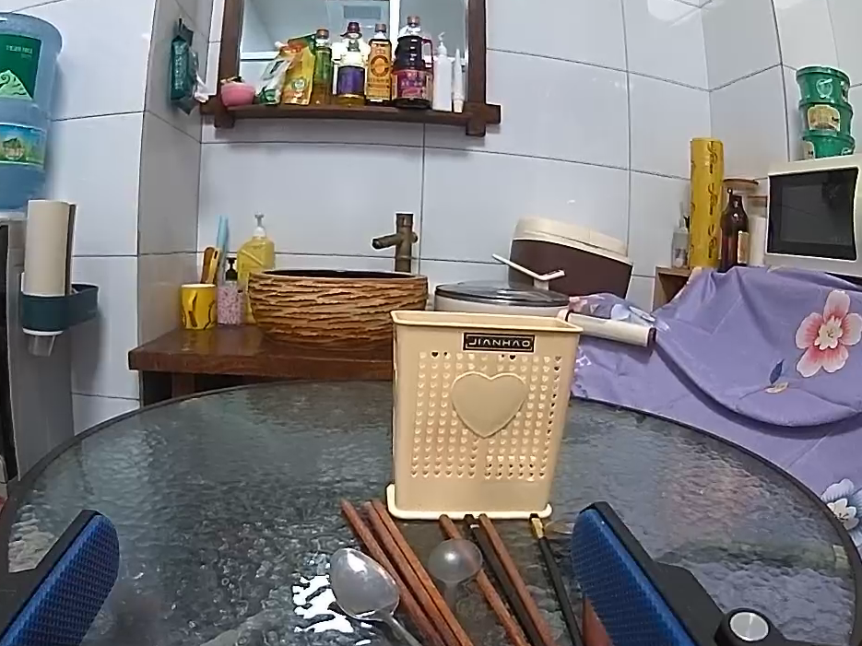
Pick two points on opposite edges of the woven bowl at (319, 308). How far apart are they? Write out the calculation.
Real span ≈ 14.4 cm
Edge pixels: (336, 347), (338, 271)
Span in pixels = √((338 − 336)² + (347 − 271)²) = 76 px
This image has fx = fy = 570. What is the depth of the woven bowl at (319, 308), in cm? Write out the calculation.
Depth = focal length × real span / span in pixels = 570 × 14.4 / 76 = 108.0 cm
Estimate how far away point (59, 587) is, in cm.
8.4
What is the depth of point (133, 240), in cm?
107.4
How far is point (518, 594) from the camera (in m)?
0.316
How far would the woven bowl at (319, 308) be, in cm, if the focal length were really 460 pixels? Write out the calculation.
Depth = focal length × real span / span in pixels = 460 × 14.4 / 76 = 87.2 cm
